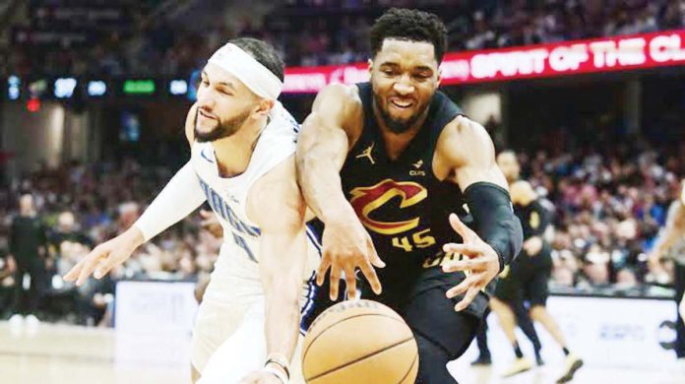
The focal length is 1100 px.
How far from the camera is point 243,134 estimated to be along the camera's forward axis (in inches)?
159

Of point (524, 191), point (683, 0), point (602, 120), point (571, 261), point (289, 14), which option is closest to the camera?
point (524, 191)

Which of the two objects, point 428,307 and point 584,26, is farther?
point 584,26

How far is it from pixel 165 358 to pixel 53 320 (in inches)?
187

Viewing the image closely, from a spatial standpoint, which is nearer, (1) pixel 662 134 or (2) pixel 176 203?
(2) pixel 176 203

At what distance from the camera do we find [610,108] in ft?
64.9

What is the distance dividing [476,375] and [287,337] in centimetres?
567

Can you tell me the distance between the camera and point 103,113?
25594mm

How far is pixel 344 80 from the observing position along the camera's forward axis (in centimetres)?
1909

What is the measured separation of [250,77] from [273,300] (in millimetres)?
869

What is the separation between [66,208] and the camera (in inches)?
817

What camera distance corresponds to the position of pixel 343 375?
354 cm

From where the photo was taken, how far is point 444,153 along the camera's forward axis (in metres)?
4.03

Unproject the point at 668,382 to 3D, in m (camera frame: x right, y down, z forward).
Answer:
(2.49, 1.45, 8.40)

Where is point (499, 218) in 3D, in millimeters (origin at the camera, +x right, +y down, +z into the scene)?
(536, 89, 3758)

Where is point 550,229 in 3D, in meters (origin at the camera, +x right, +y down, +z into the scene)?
(1.78, 0.32, 9.43)

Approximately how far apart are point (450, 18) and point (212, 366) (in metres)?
17.6

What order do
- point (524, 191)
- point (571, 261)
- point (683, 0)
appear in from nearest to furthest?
1. point (524, 191)
2. point (571, 261)
3. point (683, 0)

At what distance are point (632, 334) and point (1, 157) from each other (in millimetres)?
17724

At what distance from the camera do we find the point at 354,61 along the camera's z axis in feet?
63.2

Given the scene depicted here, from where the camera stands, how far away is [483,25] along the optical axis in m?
18.4

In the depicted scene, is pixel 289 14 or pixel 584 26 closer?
pixel 584 26

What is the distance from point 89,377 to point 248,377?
232 inches
